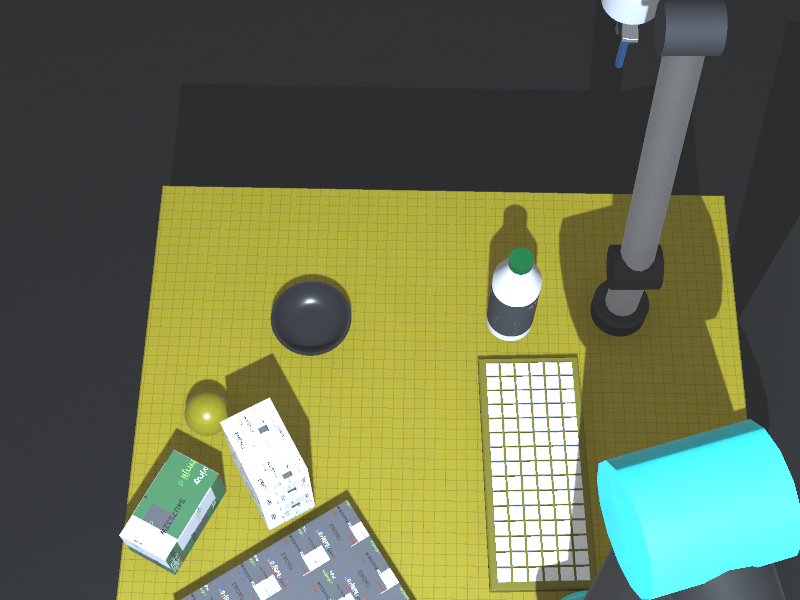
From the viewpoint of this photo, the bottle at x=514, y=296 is 5.1 ft away.
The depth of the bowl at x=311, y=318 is 5.5 ft.
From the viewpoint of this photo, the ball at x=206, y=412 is 5.2 ft away.
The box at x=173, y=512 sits 4.9 ft from the camera.
